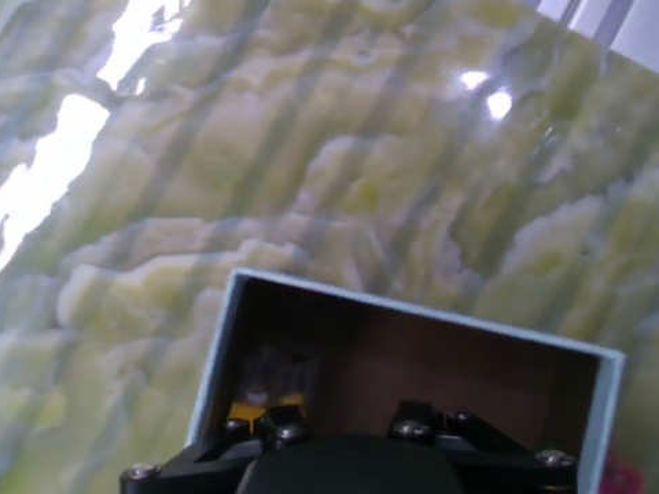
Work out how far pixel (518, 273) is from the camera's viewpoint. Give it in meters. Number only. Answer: 0.290
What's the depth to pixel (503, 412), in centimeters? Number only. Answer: 28.5
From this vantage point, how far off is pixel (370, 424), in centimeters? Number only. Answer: 29.0
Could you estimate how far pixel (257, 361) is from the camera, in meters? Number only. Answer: 0.297
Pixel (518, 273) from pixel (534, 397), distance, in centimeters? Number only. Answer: 5.8
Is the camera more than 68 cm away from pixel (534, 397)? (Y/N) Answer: N
